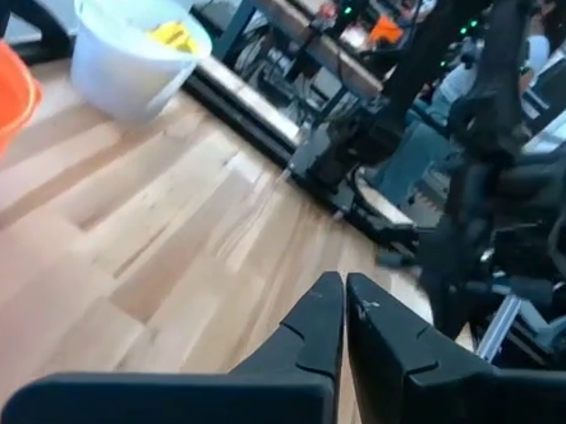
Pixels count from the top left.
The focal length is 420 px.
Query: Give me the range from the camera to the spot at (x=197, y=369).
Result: 35.2 centimetres
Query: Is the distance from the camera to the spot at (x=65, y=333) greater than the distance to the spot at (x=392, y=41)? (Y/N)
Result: N
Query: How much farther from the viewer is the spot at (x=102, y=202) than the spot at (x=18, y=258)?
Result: 8.6 centimetres
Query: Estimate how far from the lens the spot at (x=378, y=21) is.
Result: 204.2 centimetres
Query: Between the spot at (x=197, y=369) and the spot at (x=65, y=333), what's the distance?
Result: 10.6 centimetres
